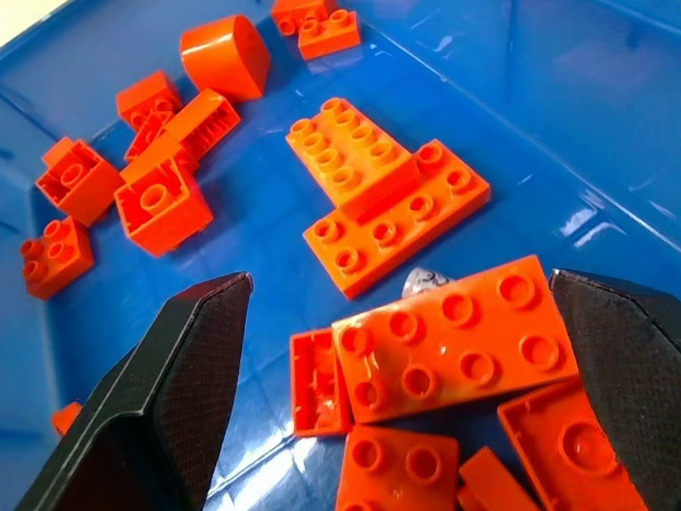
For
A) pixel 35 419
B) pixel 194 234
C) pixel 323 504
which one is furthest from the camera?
pixel 194 234

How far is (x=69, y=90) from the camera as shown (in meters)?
0.227

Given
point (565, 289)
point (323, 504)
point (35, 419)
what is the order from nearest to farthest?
point (565, 289) < point (323, 504) < point (35, 419)

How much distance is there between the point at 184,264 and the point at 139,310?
26 mm

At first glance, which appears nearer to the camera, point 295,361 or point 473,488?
point 473,488

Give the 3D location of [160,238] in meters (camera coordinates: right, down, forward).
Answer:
(-0.073, -0.007, 0.176)

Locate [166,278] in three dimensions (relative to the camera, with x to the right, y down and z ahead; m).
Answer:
(-0.073, 0.010, 0.182)

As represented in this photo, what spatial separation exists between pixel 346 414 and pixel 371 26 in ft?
0.603

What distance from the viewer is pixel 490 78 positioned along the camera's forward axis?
0.518ft

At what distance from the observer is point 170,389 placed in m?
0.061

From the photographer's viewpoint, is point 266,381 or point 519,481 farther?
point 266,381

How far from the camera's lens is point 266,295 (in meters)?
0.162

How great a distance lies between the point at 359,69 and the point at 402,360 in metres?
0.149

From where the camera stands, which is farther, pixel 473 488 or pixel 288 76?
pixel 288 76

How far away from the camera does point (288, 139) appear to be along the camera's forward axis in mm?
190

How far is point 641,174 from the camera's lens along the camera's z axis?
0.124 m

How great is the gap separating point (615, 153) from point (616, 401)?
0.268 ft

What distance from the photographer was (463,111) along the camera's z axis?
0.176 meters

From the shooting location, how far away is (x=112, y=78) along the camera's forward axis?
0.233 meters

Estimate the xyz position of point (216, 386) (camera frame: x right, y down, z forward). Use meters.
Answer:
(-0.022, 0.023, 0.077)

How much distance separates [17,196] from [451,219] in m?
0.230

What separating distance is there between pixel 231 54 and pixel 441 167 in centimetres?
11.7

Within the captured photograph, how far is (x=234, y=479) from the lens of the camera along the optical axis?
131 millimetres
